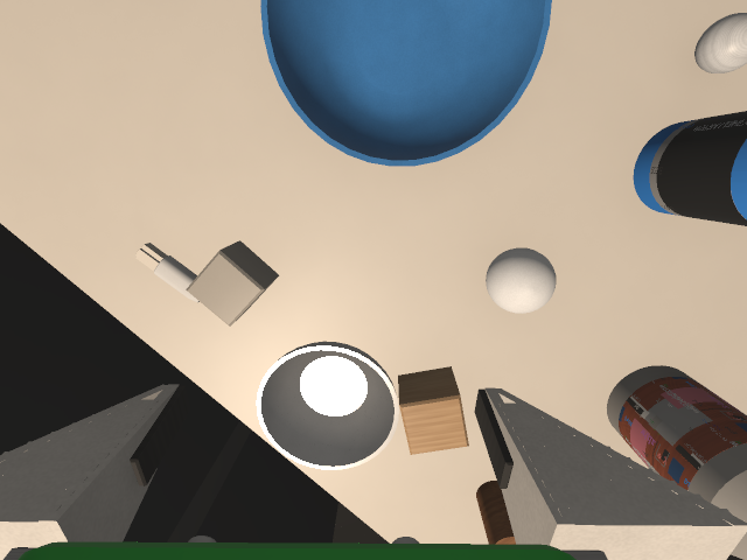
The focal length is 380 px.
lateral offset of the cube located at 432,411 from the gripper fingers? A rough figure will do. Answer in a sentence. I need to move sideways to line up with the cube located at 432,411, and the move is 50 mm right.
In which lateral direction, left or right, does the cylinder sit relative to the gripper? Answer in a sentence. Measured against the claw, the cylinder lies right.
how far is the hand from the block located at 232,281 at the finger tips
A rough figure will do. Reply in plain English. Straight-line range from the fingertips to the block located at 232,281: 134 mm.
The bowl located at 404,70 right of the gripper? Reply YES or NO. YES
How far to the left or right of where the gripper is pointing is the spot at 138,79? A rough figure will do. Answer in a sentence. Measured sideways from the fingers, the position of the spot at 138,79 is 127 mm left.
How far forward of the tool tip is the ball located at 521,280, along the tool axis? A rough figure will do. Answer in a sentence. The gripper's remaining advance to be level with the ball located at 521,280 is 102 mm.
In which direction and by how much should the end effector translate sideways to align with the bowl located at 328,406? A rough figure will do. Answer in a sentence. The lateral shift required before the jaws line up with the bowl located at 328,406 is 20 mm left.
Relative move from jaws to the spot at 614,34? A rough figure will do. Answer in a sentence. In the end effector's own frame, reaching the spot at 614,34 takes a move of 147 mm right, 114 mm up and 159 mm forward.
